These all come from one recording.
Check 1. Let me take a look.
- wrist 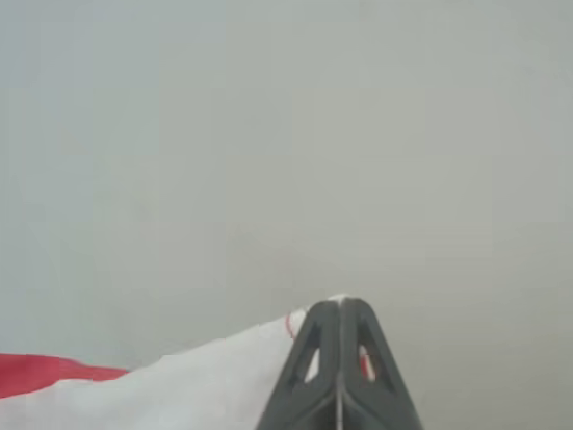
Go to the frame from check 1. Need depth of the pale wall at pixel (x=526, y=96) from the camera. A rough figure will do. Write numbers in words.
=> three hundred twenty-eight millimetres
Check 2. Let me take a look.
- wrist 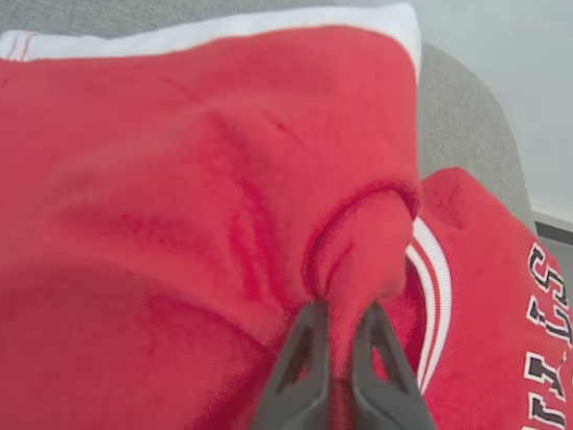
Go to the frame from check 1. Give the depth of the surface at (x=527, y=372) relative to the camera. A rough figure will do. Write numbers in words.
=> three hundred eighty millimetres
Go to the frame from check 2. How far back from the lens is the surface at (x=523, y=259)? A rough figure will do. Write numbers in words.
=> two hundred forty-eight millimetres
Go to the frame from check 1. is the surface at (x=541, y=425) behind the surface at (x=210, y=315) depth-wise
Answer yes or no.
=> no
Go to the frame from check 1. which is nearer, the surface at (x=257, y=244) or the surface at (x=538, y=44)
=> the surface at (x=538, y=44)
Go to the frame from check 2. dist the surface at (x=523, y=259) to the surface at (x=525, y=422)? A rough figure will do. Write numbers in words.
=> eighty-one millimetres
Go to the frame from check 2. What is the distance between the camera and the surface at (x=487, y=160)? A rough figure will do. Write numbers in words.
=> three hundred fifty-seven millimetres
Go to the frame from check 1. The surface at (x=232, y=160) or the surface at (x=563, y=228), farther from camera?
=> the surface at (x=232, y=160)
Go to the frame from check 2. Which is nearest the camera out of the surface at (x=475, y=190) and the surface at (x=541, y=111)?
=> the surface at (x=475, y=190)
